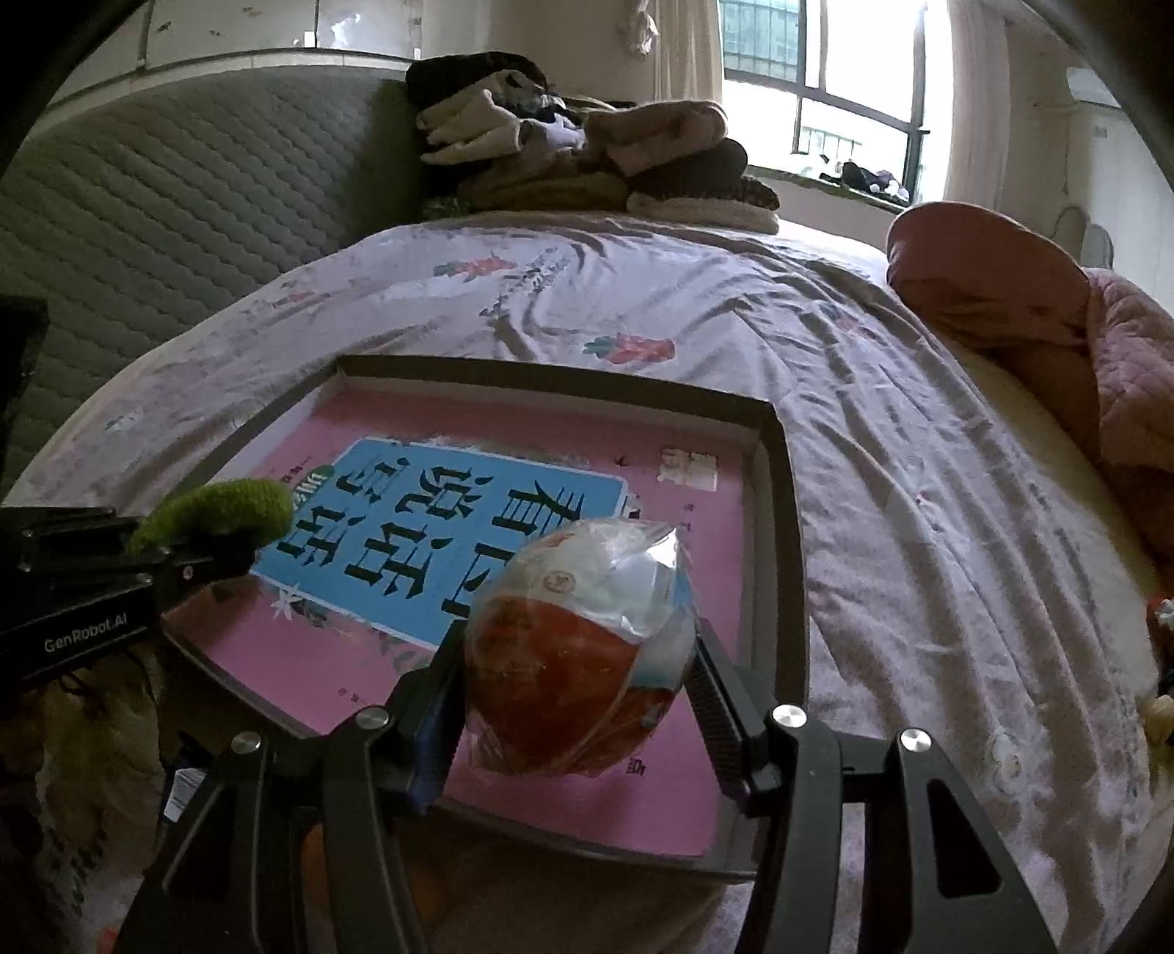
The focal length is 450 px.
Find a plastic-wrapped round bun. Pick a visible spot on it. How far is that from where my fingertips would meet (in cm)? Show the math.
Where the fingertips would meet: at (586, 637), depth ~ 12.9 cm
Plastic-wrapped round bun: at (587, 638), depth ~ 8.5 cm
Ahead = object depth - fingertip depth = 8.5 - 12.9 = -4.4 cm
Right of the fingertips ~ 0.0 cm
Down from the fingertips ~ -1.3 cm
Total distance = sqrt(ahead**2 + right**2 + down**2) = sqrt((-4.4)**2 + 0.0**2 + (-1.3)**2) = 4.6 cm
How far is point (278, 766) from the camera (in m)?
0.061
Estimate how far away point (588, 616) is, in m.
0.087
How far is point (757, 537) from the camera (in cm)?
18.6
